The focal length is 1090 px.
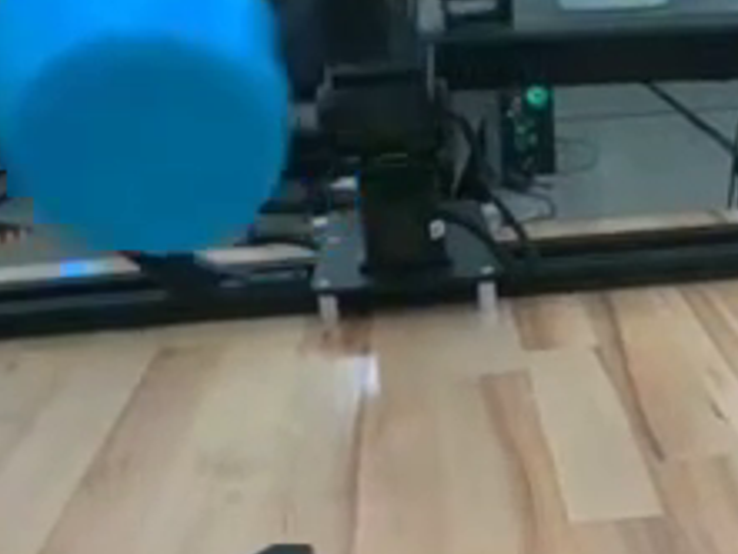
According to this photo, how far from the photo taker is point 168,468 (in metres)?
0.550

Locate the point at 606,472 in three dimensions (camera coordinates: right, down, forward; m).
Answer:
(0.112, 0.092, 0.493)

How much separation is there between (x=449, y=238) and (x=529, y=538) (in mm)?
365

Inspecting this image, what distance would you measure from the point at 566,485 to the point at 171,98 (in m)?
0.247

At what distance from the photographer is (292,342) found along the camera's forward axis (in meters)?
0.707

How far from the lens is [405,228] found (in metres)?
0.736

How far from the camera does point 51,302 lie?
0.766 metres

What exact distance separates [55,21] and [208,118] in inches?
2.12

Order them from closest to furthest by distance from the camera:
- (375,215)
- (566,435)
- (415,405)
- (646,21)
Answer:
(566,435), (415,405), (375,215), (646,21)

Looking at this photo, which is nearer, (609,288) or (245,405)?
(245,405)

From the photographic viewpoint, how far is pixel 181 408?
2.028 ft

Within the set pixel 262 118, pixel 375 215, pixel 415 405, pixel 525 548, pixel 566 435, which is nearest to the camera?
pixel 262 118

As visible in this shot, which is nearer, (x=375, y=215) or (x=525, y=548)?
(x=525, y=548)

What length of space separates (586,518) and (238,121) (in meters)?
0.221

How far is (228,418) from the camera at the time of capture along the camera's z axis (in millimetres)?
600

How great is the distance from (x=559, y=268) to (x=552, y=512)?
11.97 inches

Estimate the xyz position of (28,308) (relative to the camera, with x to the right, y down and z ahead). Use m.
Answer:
(-0.226, 0.024, 0.764)

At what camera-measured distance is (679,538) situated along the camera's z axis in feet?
1.417

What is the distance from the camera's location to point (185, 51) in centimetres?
36.4

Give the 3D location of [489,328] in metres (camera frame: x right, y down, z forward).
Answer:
(0.078, 0.034, 0.690)

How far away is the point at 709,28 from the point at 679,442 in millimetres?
617

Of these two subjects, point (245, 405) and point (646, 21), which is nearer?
point (245, 405)

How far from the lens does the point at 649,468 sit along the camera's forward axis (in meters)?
0.491
